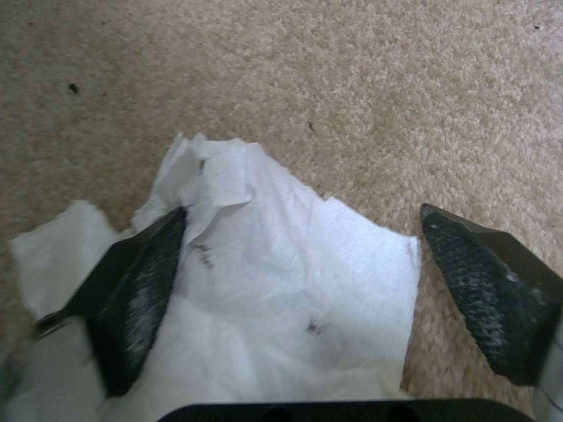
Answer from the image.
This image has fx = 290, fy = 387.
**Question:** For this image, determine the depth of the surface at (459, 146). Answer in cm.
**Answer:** 15.0 centimeters

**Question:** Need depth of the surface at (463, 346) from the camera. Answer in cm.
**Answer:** 11.6 centimeters

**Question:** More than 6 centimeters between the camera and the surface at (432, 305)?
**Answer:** yes

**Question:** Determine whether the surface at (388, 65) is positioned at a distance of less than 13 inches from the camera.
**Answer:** yes

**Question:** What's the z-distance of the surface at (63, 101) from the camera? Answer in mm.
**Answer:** 147 millimeters

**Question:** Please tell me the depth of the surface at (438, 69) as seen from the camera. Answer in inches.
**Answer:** 6.3 inches

